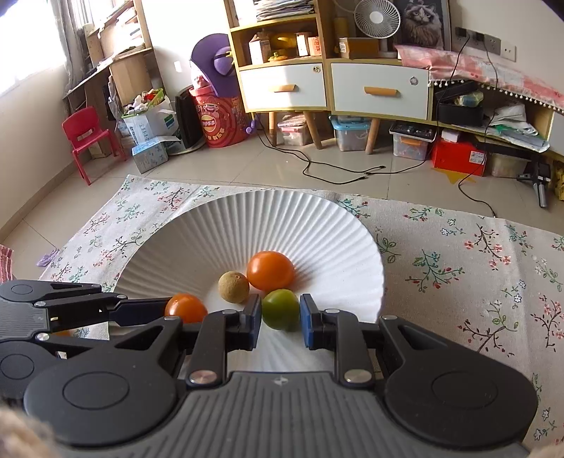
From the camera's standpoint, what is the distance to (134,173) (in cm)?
130.6

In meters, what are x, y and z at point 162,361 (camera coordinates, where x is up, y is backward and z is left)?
(-0.034, -0.063, 0.033)

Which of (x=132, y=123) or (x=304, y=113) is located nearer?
(x=304, y=113)

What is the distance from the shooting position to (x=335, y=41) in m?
0.782

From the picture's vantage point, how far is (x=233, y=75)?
3.323ft

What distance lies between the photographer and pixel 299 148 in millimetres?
1123

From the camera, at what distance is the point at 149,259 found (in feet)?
0.714

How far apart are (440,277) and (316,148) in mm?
1009

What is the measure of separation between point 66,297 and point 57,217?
160.4cm

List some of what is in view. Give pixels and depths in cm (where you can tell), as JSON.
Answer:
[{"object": "pale tiled floor", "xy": [225, 165], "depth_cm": 112.9}, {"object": "red printed drum", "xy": [219, 119], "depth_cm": 117.6}, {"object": "purple plush toy", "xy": [218, 63], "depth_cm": 96.1}, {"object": "small white desk fan", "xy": [377, 17]}, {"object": "cat", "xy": [421, 21]}, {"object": "red box", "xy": [458, 155], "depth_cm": 79.3}]

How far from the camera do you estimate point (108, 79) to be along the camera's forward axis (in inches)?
46.40

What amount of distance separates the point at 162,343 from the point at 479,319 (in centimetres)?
21.3

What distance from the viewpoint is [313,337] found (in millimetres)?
94

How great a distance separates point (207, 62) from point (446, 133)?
3.442 feet

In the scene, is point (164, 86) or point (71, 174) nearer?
point (164, 86)

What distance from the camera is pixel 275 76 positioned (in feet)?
2.929

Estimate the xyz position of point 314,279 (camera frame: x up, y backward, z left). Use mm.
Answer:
(-30, -193, -26)

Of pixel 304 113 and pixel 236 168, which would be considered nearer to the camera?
pixel 304 113
